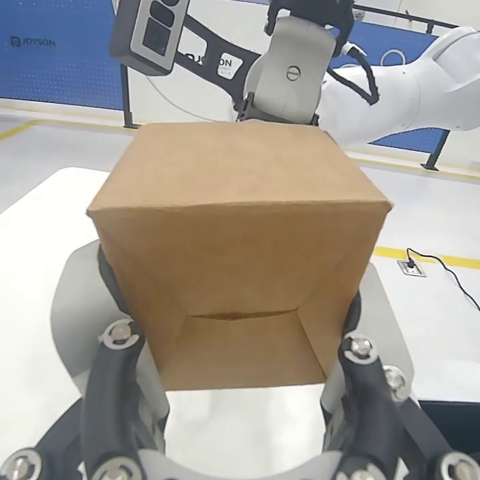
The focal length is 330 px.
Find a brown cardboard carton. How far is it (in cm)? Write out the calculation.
Position in the image: (234, 228)
Edge pixels: (107, 259), (372, 251)
Size in pixels = √((372 - 107)² + (259 - 251)²) = 265 px
Physical size ≈ 7.8 cm
Depth = focal length · physical size / size in pixels = 330 · 7.8 / 265 = 9.7 cm
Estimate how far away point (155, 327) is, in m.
0.11
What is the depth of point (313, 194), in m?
0.09
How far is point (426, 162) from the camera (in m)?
3.13
